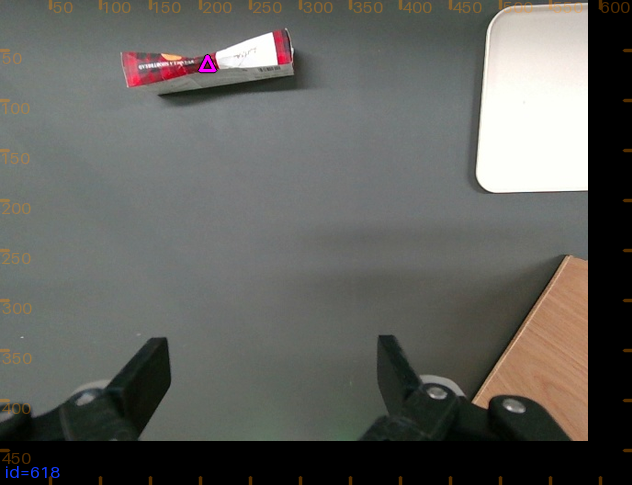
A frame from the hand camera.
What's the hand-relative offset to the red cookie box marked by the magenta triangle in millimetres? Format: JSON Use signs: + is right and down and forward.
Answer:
{"right_mm": -97, "down_mm": -203, "forward_mm": 313}
